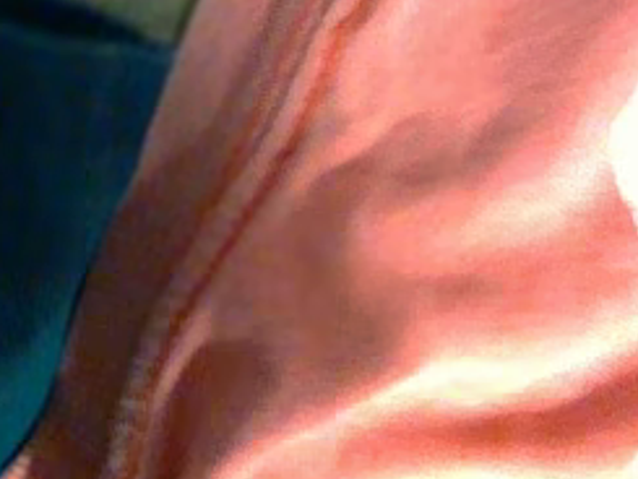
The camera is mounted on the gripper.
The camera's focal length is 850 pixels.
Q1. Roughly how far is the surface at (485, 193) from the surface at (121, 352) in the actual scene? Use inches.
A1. That's roughly 2.5 in.

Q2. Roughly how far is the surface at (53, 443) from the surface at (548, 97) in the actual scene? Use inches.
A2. That's roughly 3.8 in.

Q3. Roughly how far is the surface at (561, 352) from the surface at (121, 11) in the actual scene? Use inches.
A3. That's roughly 3.4 in.

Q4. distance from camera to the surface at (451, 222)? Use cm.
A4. Its depth is about 13.2 cm.

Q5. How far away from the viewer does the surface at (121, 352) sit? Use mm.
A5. Roughly 135 mm from the viewpoint.

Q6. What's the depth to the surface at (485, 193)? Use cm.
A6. Its depth is about 13.2 cm.

